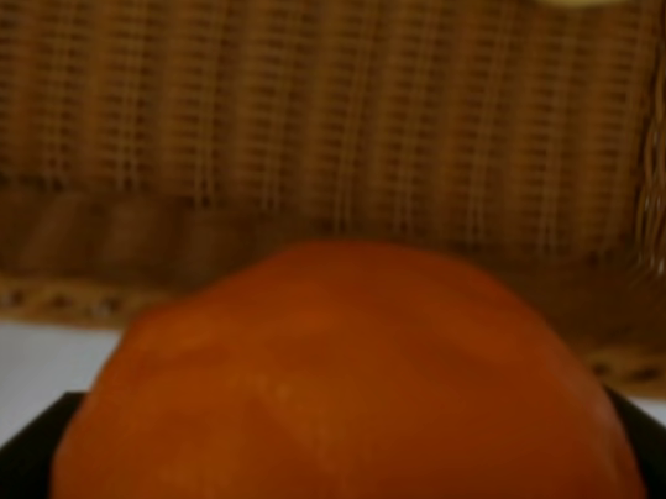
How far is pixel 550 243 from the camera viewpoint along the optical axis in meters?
0.27

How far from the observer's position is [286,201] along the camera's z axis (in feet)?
0.84

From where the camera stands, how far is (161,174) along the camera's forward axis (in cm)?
25.1

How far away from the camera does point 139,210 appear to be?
0.24 metres

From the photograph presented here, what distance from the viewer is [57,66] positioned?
0.24 m

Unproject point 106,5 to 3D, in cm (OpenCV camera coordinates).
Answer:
(-7.5, -8.1, 24.6)

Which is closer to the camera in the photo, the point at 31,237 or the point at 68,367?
the point at 31,237

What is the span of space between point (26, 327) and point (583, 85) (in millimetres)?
217

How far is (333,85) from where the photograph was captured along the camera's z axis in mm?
256

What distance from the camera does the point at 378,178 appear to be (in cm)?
26.0

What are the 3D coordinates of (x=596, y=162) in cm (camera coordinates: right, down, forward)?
(9.3, -3.1, 27.0)

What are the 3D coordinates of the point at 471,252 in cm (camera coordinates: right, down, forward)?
(4.9, 0.1, 26.5)

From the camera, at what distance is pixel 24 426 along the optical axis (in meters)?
0.10

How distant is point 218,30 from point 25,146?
75 millimetres

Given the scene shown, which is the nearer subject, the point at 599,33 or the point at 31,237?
the point at 31,237

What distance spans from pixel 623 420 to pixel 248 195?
0.551ft

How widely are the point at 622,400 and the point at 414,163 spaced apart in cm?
15.7

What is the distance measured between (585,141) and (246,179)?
0.12m

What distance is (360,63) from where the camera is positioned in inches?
10.10
